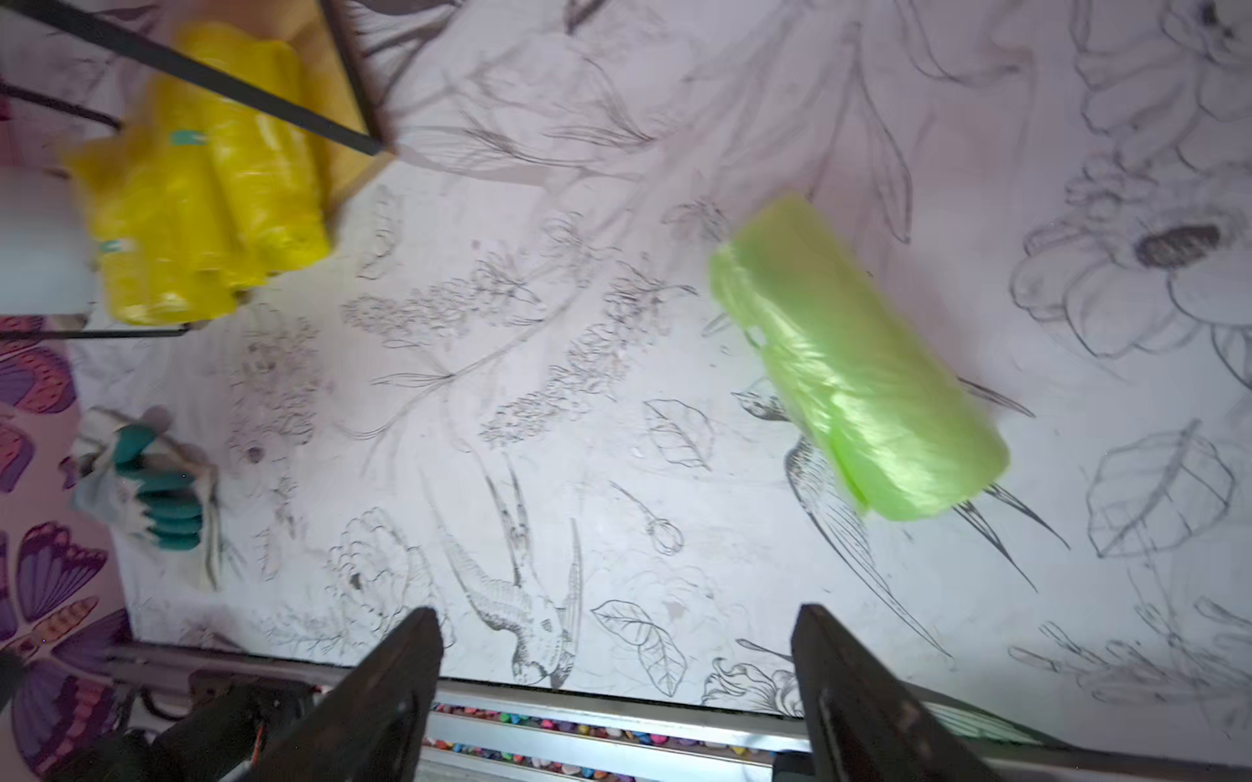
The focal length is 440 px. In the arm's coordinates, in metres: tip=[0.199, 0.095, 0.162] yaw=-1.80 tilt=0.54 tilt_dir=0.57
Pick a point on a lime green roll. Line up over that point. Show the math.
Lime green roll: at (915, 449)
Spot straight below the gripper: (733, 455)
Error right in the image ≈ 0.076 m
Error up in the image ≈ 0.020 m
Image right, in the arm's axes = (cos(yaw), sin(yaw)) = (cos(-1.80), sin(-1.80)) = (-0.227, -0.974)
Image up, in the arm's axes = (-sin(yaw), cos(yaw)) = (0.974, -0.227)
Move = error right × image right + error up × image up = 0.076 × (-0.227, -0.974) + 0.020 × (0.974, -0.227) = (0.002, -0.079) m
New position = tip + move = (0.199, 0.095) + (0.002, -0.079) = (0.201, 0.016) m
Length of the move = √(0.002² + (-0.079)²) = 0.079 m
Lined up before the move (within 0.02 m)? 0.079 ≥ 0.02, so no
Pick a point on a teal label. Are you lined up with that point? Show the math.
Teal label: at (184, 137)
Spot straight below the gripper: (733, 455)
Error right in the image ≈ -0.380 m
Error up in the image ≈ 0.192 m
Image right, in the arm's axes = (cos(yaw), sin(yaw)) = (cos(-1.80), sin(-1.80)) = (-0.227, -0.974)
Image up, in the arm's axes = (-sin(yaw), cos(yaw)) = (0.974, -0.227)
Move = error right × image right + error up × image up = -0.380 × (-0.227, -0.974) + 0.192 × (0.974, -0.227) = (0.273, 0.327) m
New position = tip + move = (0.199, 0.095) + (0.273, 0.327) = (0.472, 0.422) m
Length of the move = √(0.273² + 0.327²) = 0.426 m
Lined up (within 0.02 m)? 0.426 ≥ 0.02, so no
